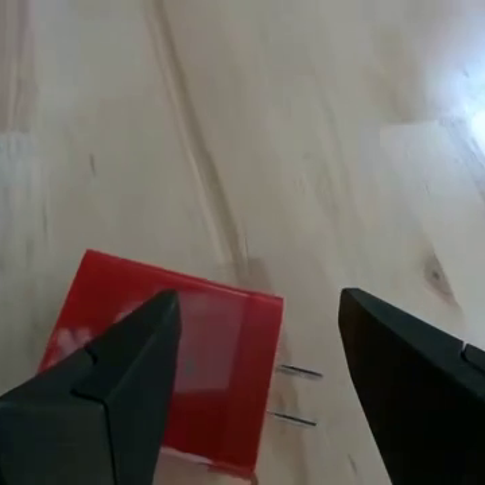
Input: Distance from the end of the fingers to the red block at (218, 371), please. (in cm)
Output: 1.8 centimetres
